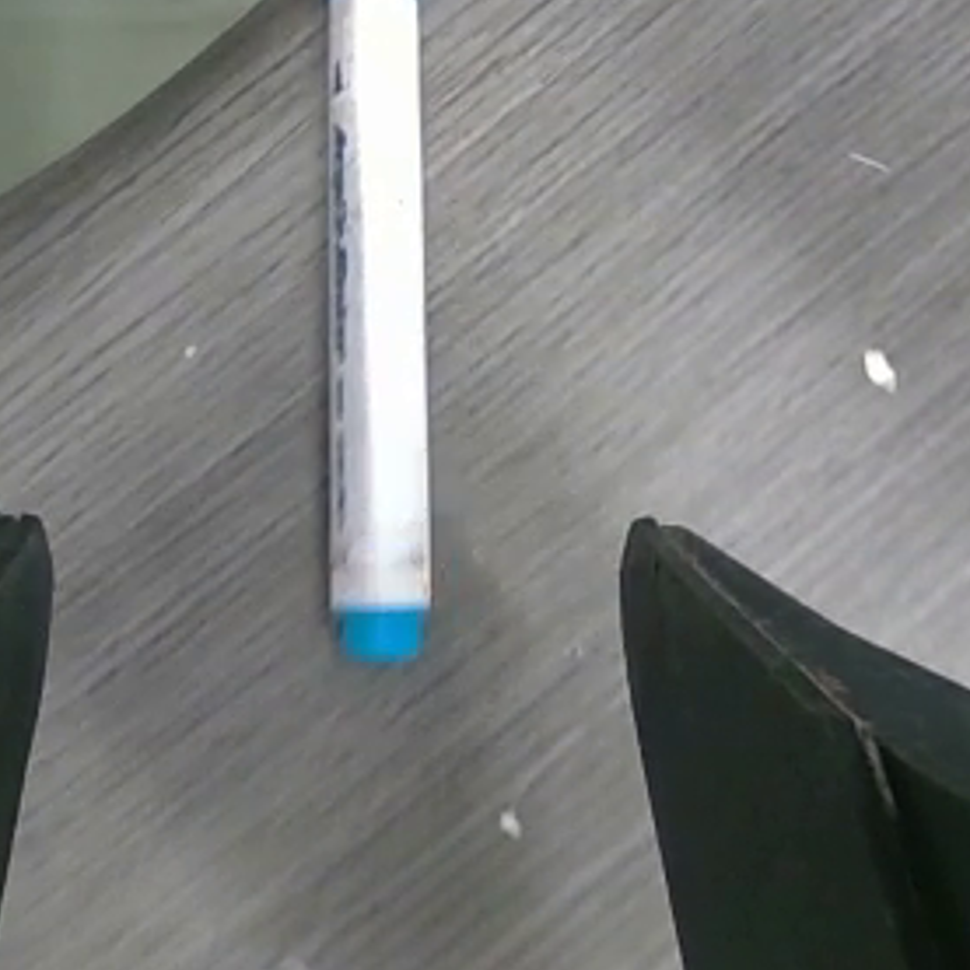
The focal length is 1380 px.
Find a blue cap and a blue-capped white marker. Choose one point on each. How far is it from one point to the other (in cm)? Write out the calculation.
Blue cap: pixel (379, 635), depth ≈ 18.1 cm
Blue-capped white marker: pixel (379, 344), depth ≈ 18.6 cm
Offset in the image plane ≈ 3.8 cm
Depth offset = 18.6 - 18.1 = 0.5 cm
Total distance = sqrt(offset in the image plane^2 + depth offset^2) = sqrt(3.8^2 + 0.5^2) = 3.8 cm
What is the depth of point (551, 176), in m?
0.196
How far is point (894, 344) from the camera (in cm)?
19.1
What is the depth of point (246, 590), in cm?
19.0
